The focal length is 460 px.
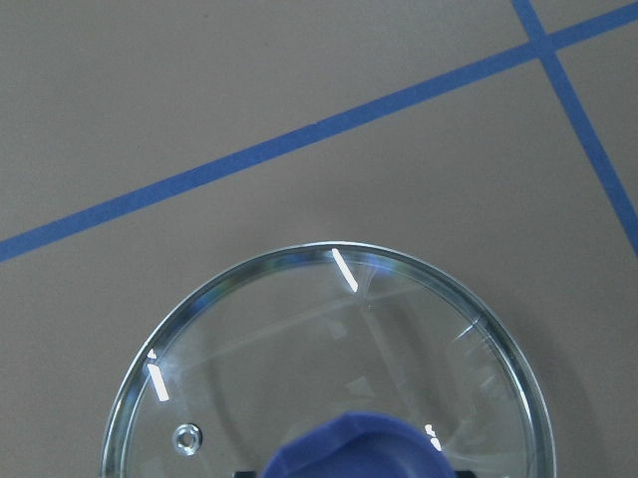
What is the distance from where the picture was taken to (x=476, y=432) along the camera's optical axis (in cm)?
22.0

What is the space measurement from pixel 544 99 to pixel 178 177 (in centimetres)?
19.9

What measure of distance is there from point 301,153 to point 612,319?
18.0 cm

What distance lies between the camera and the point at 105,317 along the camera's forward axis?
0.230 m

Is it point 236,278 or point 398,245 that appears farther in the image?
point 398,245

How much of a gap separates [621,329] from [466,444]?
0.326ft

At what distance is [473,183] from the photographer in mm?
242

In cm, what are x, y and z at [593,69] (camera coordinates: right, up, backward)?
(15.0, 9.4, -25.1)

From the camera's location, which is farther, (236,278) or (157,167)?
(157,167)

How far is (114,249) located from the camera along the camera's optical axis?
0.769ft

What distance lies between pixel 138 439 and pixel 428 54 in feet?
0.796

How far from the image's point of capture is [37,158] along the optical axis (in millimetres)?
240

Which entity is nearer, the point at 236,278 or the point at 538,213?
the point at 236,278

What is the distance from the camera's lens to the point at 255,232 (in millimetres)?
237

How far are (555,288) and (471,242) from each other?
0.048 m

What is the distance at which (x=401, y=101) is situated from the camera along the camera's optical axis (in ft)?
0.811

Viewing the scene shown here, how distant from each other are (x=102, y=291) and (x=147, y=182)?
0.194 feet

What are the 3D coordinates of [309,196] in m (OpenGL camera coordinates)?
(-0.005, 0.023, -0.240)

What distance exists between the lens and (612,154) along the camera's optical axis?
24.5 cm

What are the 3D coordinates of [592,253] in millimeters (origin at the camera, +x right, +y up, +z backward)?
(141, -6, -238)

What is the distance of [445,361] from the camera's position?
224 mm
